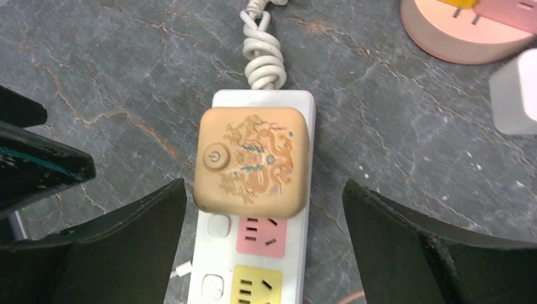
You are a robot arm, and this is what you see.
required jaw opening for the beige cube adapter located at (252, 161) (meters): 0.057
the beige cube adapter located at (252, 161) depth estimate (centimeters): 13.6
